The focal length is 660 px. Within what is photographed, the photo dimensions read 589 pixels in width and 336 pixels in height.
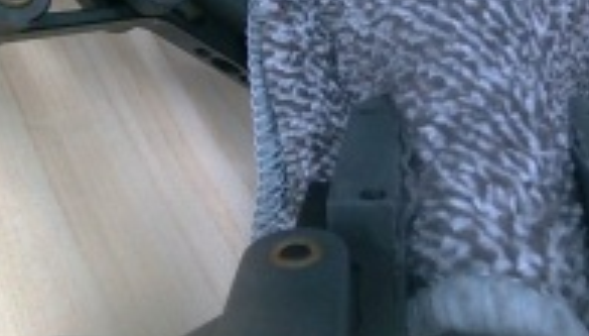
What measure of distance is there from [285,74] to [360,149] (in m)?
0.022

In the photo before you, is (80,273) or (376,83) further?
(80,273)

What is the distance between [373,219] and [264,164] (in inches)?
1.29

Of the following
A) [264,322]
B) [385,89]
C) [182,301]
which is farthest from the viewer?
[182,301]

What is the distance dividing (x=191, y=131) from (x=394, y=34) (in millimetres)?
71

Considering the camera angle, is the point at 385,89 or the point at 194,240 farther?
the point at 194,240

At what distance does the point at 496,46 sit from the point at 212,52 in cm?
5.5

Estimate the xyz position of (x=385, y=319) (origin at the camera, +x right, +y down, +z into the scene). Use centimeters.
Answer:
(1.0, 1.7, 7.5)

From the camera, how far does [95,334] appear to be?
0.453 feet

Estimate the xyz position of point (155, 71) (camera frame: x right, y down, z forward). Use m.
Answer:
(-0.030, -0.022, 0.155)

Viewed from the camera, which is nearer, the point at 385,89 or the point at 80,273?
the point at 385,89

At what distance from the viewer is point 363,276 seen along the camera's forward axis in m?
0.074

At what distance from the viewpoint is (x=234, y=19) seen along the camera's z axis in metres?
0.100

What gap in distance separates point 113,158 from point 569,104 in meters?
0.098

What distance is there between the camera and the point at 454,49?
86mm

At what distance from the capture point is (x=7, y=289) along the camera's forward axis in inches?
5.58

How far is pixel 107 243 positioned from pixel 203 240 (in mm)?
19

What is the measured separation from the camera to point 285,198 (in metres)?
0.100

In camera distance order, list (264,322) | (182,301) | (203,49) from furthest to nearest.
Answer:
(182,301)
(203,49)
(264,322)

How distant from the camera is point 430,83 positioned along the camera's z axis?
8.6 centimetres

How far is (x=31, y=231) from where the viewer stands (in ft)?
0.476

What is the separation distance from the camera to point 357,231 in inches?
2.87

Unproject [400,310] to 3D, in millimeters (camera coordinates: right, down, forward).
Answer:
(12, 16, 75)
